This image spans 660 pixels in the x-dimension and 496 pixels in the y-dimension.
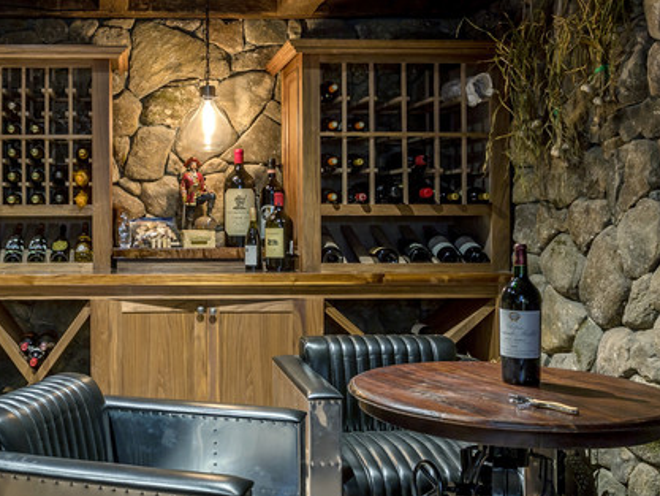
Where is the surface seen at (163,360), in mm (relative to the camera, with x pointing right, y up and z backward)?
(-821, -543, -4237)

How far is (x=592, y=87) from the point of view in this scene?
10.8 ft

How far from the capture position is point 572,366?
3754 millimetres

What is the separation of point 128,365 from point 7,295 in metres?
0.68

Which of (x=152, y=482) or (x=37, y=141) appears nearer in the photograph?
(x=152, y=482)

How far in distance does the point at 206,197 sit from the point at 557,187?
198cm

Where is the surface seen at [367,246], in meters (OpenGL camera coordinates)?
(0.20, 0.02, -4.82)

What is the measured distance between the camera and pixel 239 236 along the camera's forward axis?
4825mm

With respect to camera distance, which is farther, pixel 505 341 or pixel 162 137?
pixel 162 137

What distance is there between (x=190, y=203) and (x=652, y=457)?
9.09 feet

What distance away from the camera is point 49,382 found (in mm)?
2452

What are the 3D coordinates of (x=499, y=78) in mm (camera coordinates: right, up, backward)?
(833, 849, -4312)

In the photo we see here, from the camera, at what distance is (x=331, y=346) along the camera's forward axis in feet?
11.1

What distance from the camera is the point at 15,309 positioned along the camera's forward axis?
4.69 m

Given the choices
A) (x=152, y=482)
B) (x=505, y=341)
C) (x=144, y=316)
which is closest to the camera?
(x=152, y=482)

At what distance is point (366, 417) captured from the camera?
3.35 m

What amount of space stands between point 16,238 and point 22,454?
8.47 ft

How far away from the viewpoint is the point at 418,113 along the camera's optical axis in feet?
15.2

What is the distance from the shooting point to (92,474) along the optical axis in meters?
1.94

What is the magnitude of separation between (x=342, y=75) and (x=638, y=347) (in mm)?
1988

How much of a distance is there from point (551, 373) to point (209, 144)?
2738 mm

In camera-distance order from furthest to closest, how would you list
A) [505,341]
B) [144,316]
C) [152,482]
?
[144,316] → [505,341] → [152,482]

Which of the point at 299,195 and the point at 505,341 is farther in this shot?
the point at 299,195
